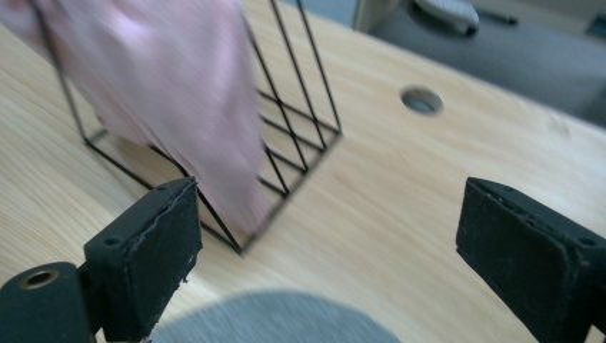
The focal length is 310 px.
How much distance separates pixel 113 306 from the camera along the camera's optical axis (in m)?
0.061

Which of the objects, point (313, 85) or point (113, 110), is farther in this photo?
point (313, 85)

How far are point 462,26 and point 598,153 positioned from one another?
5.159ft

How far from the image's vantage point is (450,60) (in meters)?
1.468

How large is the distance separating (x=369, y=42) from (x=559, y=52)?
5.627 feet

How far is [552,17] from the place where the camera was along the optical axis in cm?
104.0

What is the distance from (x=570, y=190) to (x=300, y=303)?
28.1 centimetres

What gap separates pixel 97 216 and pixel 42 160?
8.8 centimetres

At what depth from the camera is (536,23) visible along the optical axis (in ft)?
3.521

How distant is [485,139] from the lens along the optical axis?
1.084ft

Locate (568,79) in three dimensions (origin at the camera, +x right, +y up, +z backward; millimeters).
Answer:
(1236, 428, -1434)

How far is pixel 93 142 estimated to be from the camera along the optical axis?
29.3cm

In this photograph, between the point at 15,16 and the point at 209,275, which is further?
the point at 209,275

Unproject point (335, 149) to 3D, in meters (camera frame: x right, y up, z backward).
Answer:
(0.032, 0.022, -0.308)

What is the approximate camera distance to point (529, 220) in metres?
0.070

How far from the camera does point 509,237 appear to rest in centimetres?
7.5

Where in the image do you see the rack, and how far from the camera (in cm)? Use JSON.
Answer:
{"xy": [300, 135], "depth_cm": 31.6}

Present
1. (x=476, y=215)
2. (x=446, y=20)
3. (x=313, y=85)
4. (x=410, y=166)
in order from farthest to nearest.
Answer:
1. (x=446, y=20)
2. (x=313, y=85)
3. (x=410, y=166)
4. (x=476, y=215)
